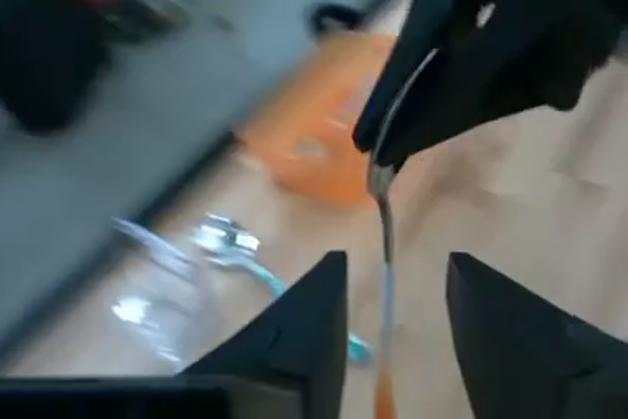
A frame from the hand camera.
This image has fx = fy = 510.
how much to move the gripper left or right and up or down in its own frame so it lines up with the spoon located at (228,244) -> left by 122 millimeters and down by 149 millimeters
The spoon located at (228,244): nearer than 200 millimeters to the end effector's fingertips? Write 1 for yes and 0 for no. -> 0
